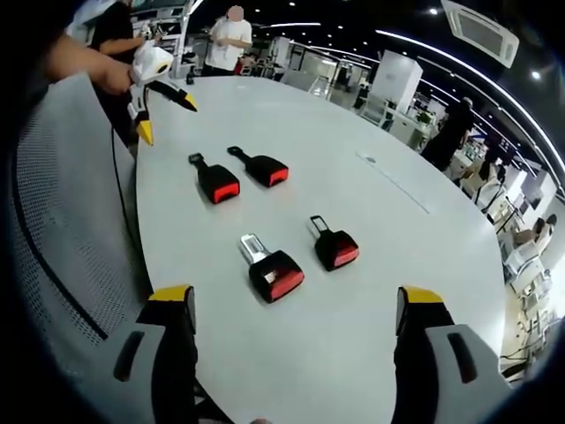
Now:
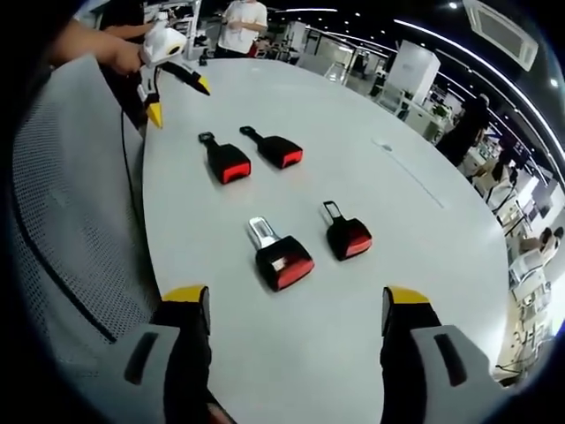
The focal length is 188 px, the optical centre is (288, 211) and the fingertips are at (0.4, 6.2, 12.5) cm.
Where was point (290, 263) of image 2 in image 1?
[280, 276]
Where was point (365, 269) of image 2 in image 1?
[353, 278]
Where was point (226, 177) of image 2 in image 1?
[217, 197]
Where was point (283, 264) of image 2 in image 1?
[275, 277]
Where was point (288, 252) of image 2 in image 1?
[278, 265]
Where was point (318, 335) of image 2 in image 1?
[312, 342]
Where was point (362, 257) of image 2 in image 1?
[350, 266]
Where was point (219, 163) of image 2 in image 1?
[209, 184]
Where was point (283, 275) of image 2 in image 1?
[275, 287]
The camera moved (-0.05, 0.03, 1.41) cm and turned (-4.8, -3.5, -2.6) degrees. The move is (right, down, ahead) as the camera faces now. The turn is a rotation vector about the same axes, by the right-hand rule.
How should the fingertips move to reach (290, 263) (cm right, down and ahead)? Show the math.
Same point in image 1: (280, 276)
Lens distortion: small
Corrected for the turn = (280, 276) rotated by (4.8, 3.5, 2.6) degrees = (289, 259)
Parallax in y = 259 - 263 = -4 px, too small to triangulate
Estimated depth ≈ 18.9 cm
Right of the camera ≈ 0.1 cm
Down from the camera ≈ 5.4 cm
Offset = (right, down, depth) - fingertips = (0.1, 5.4, 18.9) - (0.4, 6.2, 12.5) = (-0.3, -0.8, 6.4) cm
Between the fingers? no
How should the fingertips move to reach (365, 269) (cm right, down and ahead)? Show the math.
Same point in image 1: (353, 278)
Lens distortion: small
Corrected for the turn = (353, 278) rotated by (4.8, 3.5, 2.6) degrees = (361, 265)
Parallax in x = 361 - 365 = -4 px, too small to triangulate
Estimated depth ≈ 24.3 cm
Right of the camera ≈ 10.9 cm
Down from the camera ≈ 8.3 cm
Offset = (right, down, depth) - fingertips = (10.9, 8.3, 24.3) - (0.4, 6.2, 12.5) = (10.5, 2.1, 11.8) cm
Between the fingers? no
